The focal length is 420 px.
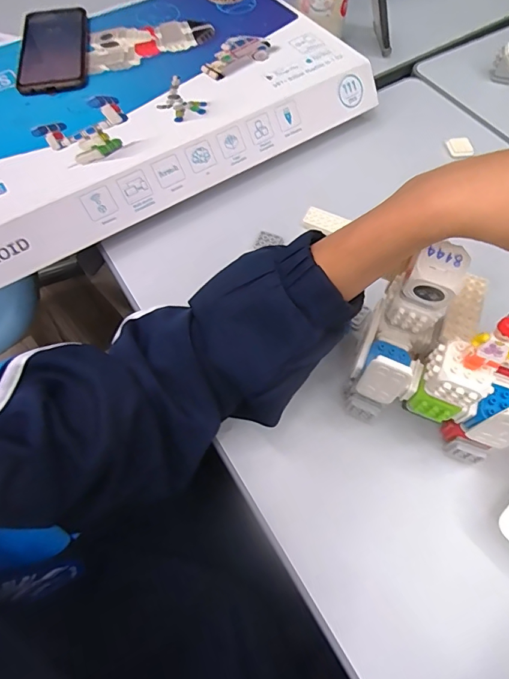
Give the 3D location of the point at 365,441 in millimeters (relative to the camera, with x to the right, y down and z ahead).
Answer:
(92, 84, 356)

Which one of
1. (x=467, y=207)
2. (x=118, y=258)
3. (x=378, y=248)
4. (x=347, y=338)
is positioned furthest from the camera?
(x=118, y=258)

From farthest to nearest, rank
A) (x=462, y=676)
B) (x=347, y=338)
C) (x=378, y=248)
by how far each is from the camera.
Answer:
1. (x=347, y=338)
2. (x=462, y=676)
3. (x=378, y=248)

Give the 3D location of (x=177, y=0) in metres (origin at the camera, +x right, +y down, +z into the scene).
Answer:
(-0.106, -0.468, 0.549)

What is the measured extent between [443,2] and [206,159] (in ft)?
2.085

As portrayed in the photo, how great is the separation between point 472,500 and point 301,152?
40.1cm

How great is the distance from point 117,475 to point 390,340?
212mm

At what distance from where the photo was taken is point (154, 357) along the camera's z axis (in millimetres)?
301

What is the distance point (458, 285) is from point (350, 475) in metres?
0.185

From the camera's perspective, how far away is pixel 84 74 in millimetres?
468

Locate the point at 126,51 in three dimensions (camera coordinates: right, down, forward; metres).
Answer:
(-0.155, -0.349, 0.489)

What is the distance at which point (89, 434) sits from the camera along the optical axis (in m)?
0.263

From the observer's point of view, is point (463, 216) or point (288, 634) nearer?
point (463, 216)

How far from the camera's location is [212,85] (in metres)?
0.464

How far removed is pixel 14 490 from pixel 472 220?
0.271 metres

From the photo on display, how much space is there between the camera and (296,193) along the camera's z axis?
0.486 metres

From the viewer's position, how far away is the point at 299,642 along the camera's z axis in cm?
41.7

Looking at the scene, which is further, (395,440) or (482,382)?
(395,440)

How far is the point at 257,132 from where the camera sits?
0.448 metres

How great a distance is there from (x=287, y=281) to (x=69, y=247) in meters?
0.256

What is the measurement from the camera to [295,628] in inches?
16.50

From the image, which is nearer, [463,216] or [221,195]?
[463,216]

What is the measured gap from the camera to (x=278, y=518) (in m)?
0.348
